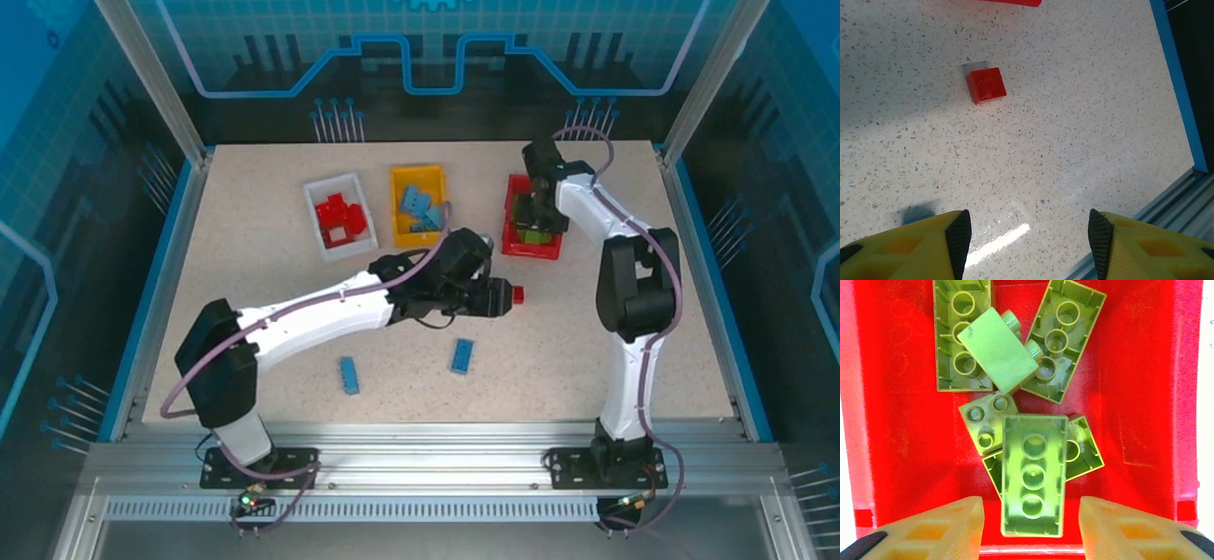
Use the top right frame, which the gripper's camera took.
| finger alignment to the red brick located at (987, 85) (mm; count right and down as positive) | -46, -15 |
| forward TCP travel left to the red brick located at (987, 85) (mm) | 169 |
